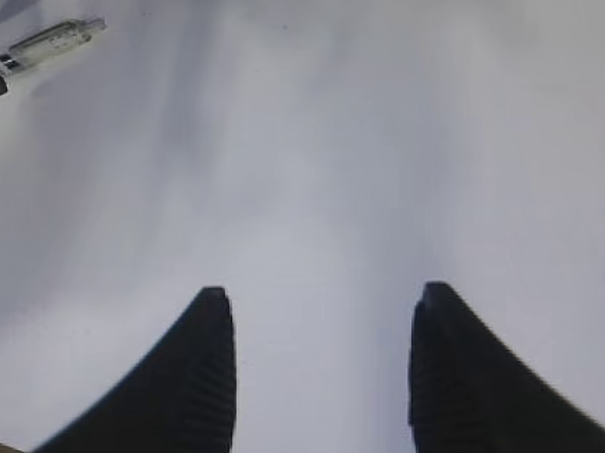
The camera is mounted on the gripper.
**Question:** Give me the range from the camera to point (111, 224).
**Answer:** 411 millimeters.

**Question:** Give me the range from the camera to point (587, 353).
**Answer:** 362 millimeters.

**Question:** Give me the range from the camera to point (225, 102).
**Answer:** 392 millimeters.

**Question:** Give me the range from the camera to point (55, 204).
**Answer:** 417 millimeters.

